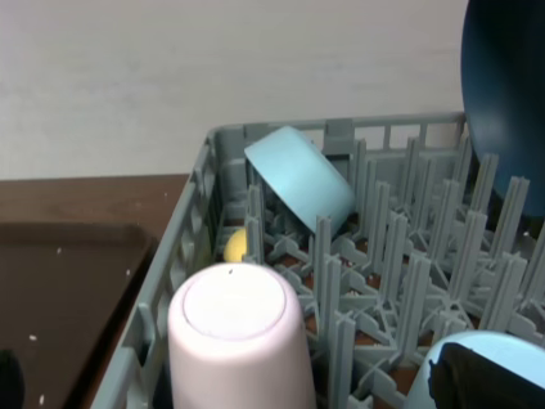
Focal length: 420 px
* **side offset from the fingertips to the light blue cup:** Right: 0.07 m.
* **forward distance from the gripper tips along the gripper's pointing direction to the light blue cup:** 0.26 m.
